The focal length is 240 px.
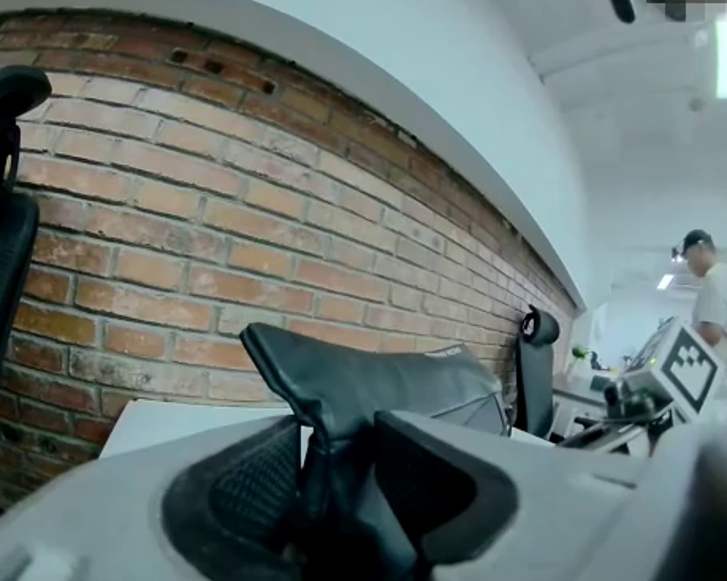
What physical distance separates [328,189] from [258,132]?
0.574 feet

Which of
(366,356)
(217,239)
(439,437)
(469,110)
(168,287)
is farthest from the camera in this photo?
(469,110)

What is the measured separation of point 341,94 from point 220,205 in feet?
1.27

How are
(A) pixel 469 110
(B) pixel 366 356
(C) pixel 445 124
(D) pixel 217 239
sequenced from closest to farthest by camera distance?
(B) pixel 366 356
(D) pixel 217 239
(C) pixel 445 124
(A) pixel 469 110

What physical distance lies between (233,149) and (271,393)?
0.46 meters

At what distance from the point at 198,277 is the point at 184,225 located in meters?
0.09

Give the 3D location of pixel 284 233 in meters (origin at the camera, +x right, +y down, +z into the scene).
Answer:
(-0.144, -0.106, 0.417)

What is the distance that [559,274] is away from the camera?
4.248ft

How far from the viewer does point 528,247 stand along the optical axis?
111.1 cm

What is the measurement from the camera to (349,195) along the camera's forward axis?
496mm

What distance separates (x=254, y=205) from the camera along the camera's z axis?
383mm

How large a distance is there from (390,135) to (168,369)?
2.300 ft

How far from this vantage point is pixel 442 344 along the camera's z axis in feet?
2.31

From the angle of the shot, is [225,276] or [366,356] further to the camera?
[225,276]

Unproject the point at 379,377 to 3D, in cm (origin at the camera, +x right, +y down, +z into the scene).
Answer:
(0.9, 4.7, 12.4)

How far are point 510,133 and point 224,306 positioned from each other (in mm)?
976

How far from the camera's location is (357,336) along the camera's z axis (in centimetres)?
52.0

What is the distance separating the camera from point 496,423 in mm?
189

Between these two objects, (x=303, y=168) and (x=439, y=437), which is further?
(x=303, y=168)

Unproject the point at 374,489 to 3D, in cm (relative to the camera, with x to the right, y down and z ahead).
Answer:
(0.7, 9.2, 9.1)

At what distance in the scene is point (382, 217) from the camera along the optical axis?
55.0 centimetres

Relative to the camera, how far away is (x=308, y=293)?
0.45 metres

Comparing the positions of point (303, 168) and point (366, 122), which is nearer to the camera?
point (303, 168)
